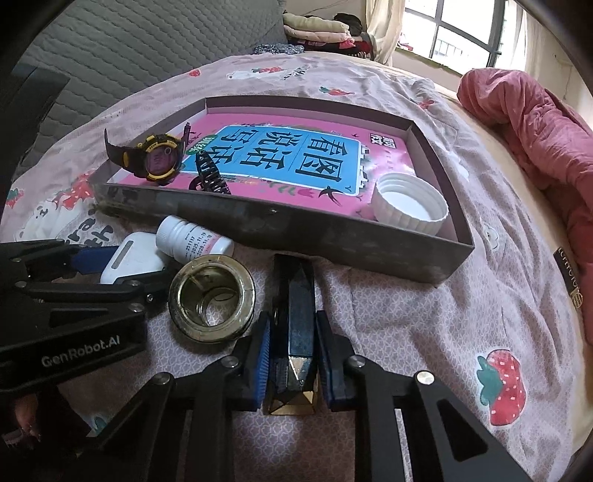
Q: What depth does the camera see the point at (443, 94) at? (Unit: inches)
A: 26.9 in
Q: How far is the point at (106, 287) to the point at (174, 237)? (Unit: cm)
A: 5.7 cm
